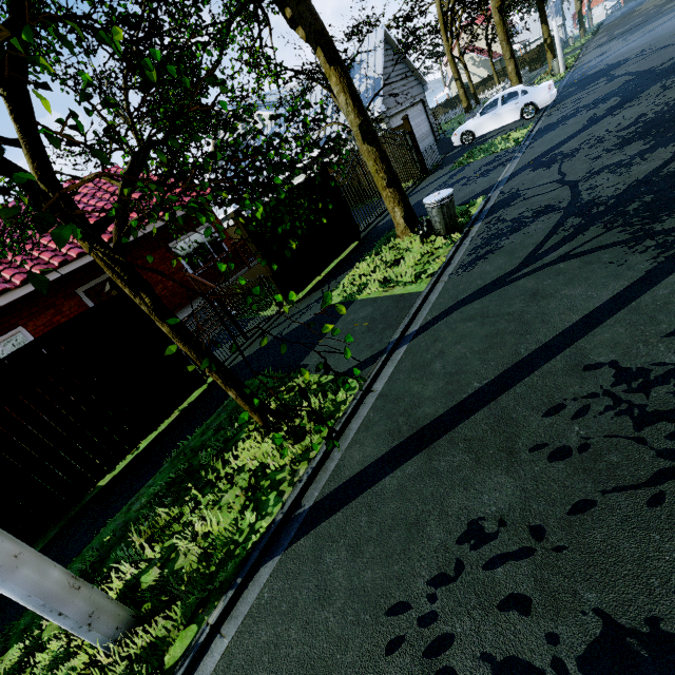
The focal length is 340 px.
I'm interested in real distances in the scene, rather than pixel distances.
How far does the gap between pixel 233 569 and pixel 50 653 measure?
83.5 inches

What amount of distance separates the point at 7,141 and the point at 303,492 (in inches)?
170

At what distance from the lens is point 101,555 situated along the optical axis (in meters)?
4.22

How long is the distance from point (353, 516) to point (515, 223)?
20.4 ft

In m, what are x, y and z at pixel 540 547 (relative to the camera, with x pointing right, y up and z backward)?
(1.31, -1.35, -2.17)

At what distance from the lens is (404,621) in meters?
2.21

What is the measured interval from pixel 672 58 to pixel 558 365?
15623mm

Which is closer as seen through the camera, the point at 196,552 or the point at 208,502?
the point at 196,552

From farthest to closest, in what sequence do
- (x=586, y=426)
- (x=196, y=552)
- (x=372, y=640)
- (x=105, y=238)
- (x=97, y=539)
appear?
1. (x=105, y=238)
2. (x=97, y=539)
3. (x=196, y=552)
4. (x=586, y=426)
5. (x=372, y=640)

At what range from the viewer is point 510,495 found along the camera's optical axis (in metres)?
2.52

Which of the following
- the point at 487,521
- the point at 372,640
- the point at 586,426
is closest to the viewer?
the point at 372,640

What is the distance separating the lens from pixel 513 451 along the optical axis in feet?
9.16

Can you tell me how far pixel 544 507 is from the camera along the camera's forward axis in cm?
235

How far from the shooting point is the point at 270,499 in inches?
146

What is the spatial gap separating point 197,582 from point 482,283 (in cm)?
525

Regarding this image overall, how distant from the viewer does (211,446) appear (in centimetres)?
509

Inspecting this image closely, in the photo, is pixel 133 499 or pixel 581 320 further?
pixel 133 499

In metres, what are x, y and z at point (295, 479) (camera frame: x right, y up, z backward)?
(-0.47, -1.60, -3.80)

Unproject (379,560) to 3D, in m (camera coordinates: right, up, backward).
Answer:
(0.32, -1.72, -2.61)

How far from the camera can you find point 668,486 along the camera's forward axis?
6.91ft

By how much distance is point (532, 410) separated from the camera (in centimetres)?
302

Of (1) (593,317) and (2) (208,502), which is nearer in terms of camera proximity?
(1) (593,317)

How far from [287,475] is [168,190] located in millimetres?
3241
